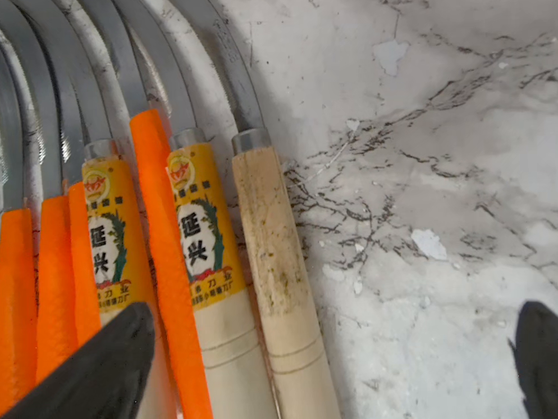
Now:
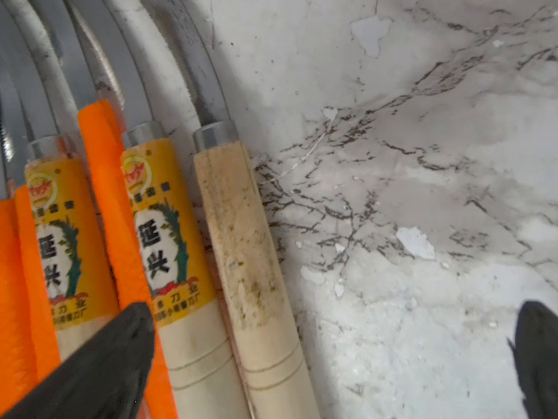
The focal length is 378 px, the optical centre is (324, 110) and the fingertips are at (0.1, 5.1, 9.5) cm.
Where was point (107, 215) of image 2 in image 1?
[151, 211]
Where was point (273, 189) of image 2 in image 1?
[300, 192]
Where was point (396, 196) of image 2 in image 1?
[411, 201]
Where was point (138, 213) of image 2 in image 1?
[181, 206]
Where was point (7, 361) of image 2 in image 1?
[51, 345]
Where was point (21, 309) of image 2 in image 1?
[67, 296]
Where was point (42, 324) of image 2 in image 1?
[87, 309]
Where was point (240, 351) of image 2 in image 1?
[267, 337]
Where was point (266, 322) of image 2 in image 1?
[292, 309]
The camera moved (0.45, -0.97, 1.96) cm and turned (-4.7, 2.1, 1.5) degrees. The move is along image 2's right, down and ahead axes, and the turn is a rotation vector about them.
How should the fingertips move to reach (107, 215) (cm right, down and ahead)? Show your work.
Same point in image 1: (151, 211)
Lens distortion: small
With the camera's turn undone = (151, 211) rotated by (4.7, -2.1, -1.5) degrees = (140, 184)
Shift in x = 140 - 107 = 33 px
Pixels from centre = 140 - 324 = -184 px
Depth = (focal length * move right - pixels from centre * move ahead) / shift = (378 * 0.45 - (-184) * 1.96) / 33 = (170.1 - (-360.64)) / 33 = 530.74 / 33 = 16.1 cm
Right of the camera ≈ -9.3 cm
Down from the camera ≈ 4.2 cm
From the fingertips = (right, down, depth) - fingertips = (-9.3, 4.2, 16.1) - (0.1, 5.1, 9.5) = (-9.4, -0.9, 6.6) cm
Would the fingertips close on that exact spot? no
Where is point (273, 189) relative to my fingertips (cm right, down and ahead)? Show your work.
Same point in image 1: (300, 192)
Lens distortion: small
With the camera's turn undone = (300, 192) rotated by (4.7, -2.1, -1.5) degrees = (288, 161)
Shift in y = 161 - 189 = -28 px
Pixels from centre = 161 - 110 = 51 px
Depth = (focal length * move down - pixels from centre * move ahead) / shift = (378 * (-0.97) - 51 * 1.96) / (-28) = (-366.66 - 99.96) / (-28) = -466.62 / (-28) = 16.7 cm
Right of the camera ≈ -2.2 cm
Down from the camera ≈ 3.3 cm
From the fingertips = (right, down, depth) - fingertips = (-2.2, 3.3, 16.7) - (0.1, 5.1, 9.5) = (-2.3, -1.8, 7.2) cm
Would the fingertips close on that exact spot? no
